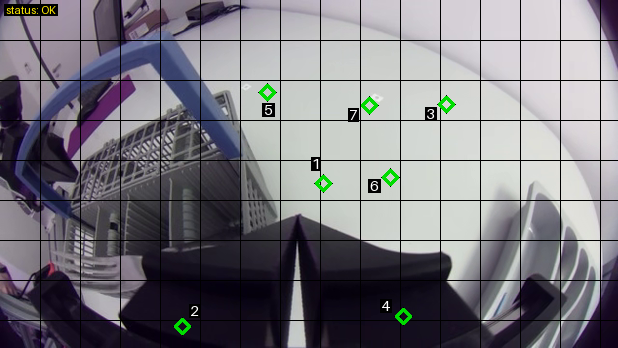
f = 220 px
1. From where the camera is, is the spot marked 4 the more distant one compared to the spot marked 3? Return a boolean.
false
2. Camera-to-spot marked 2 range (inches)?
1.1 inches
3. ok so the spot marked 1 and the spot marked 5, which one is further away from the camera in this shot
the spot marked 5
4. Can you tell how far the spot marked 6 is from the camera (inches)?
9.8 inches
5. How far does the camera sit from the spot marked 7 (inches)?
12.6 inches
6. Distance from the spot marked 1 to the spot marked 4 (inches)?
8.8 inches
